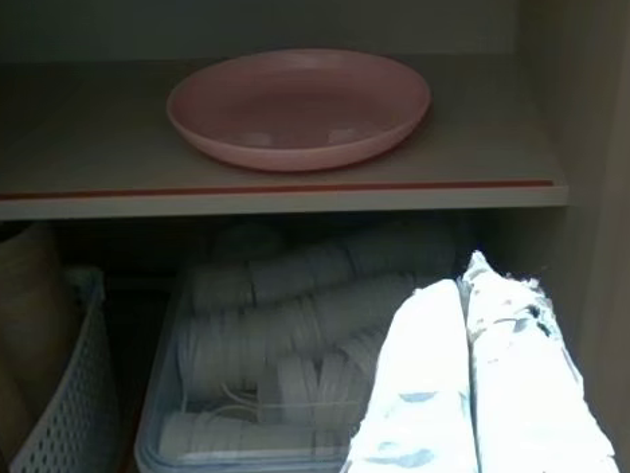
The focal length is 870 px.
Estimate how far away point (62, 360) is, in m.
0.869
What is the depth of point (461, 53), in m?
0.807
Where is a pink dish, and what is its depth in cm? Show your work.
Position in the image: (297, 106)
Endpoints: (171, 122), (431, 98)
Span in pixels = √((431 - 171)² + (122 - 98)²) = 261 px
Actual span ≈ 19.8 cm
Distance = focal length × actual span / span in pixels = 870 × 19.8 / 261 = 66.0 cm
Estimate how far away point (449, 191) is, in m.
0.602
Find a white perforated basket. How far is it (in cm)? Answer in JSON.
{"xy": [69, 456], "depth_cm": 82.5}
